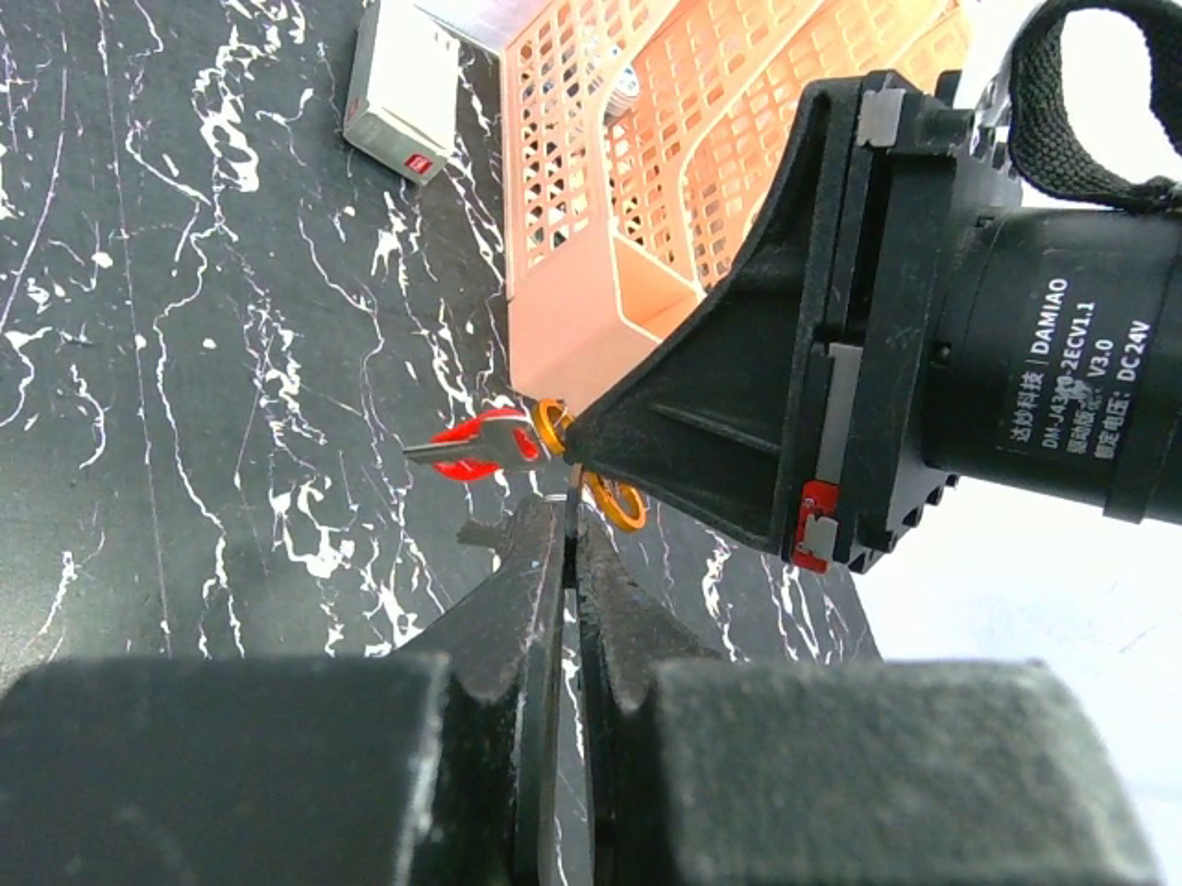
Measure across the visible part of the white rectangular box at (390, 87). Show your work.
Actual size ≈ 6.2 cm
Endpoints: (351, 81), (455, 99)
Apparent size = sqrt((455 - 351)^2 + (99 - 81)^2) = 106 px
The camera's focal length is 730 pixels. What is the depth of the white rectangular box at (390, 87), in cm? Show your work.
Depth = focal length * actual size / apparent size = 730 * 6.2 / 106 = 42.7 cm
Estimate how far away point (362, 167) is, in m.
0.411
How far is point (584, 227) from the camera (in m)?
0.421
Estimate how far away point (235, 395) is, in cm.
30.2
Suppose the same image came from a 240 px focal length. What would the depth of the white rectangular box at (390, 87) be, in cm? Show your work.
Depth = focal length * actual size / apparent size = 240 * 6.2 / 106 = 14.0 cm
